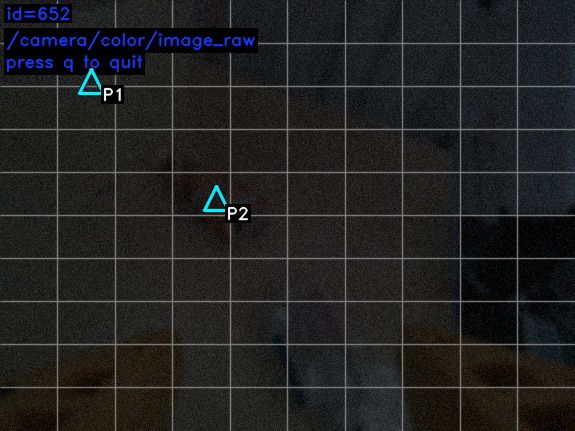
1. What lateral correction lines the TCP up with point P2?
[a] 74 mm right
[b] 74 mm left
[b] 74 mm left
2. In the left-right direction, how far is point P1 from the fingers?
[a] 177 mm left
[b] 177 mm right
[a] 177 mm left
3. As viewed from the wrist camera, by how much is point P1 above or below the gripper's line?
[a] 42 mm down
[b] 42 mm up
[b] 42 mm up
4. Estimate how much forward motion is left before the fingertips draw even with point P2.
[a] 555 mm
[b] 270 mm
[b] 270 mm
